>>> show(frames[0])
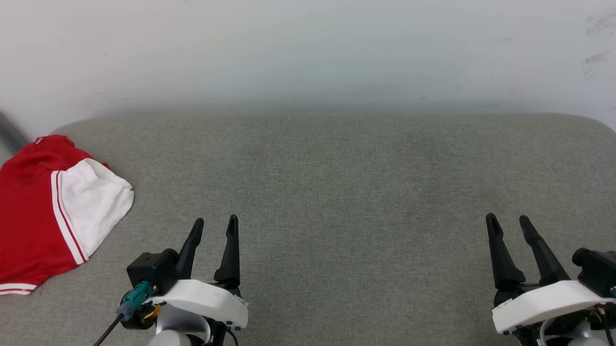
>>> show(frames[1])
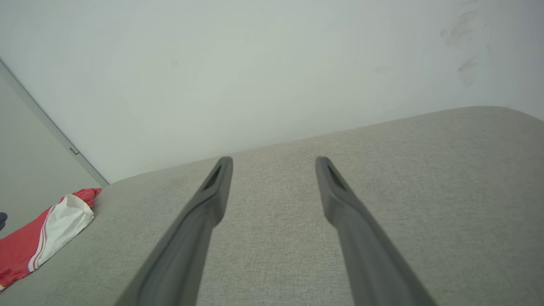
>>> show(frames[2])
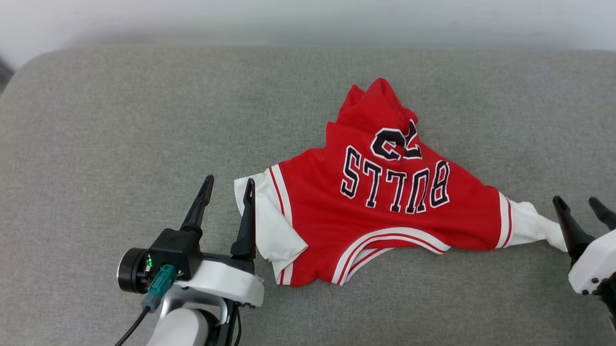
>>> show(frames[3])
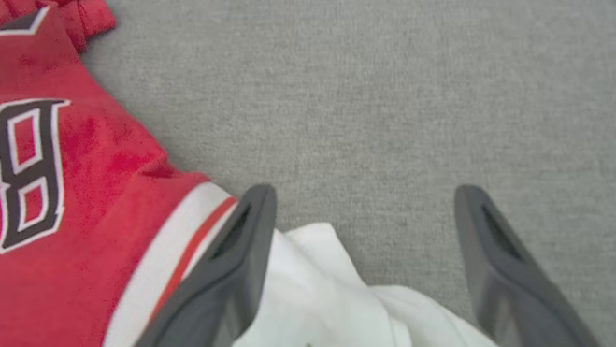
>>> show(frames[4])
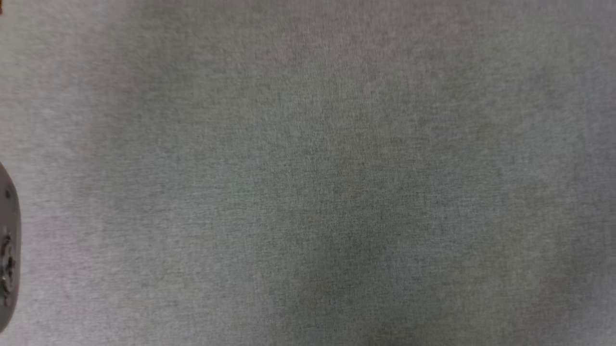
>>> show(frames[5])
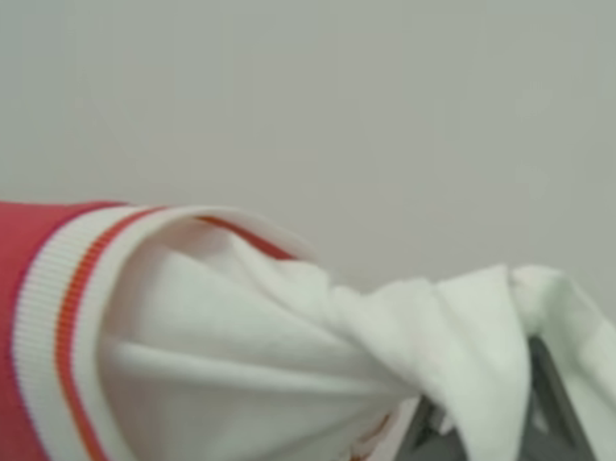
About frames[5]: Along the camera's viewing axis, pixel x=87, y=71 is 0.41 m out.
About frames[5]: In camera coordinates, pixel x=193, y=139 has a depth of 0.39 m.
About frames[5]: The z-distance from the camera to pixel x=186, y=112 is 0.39 m.
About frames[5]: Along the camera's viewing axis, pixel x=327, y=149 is 0.36 m out.
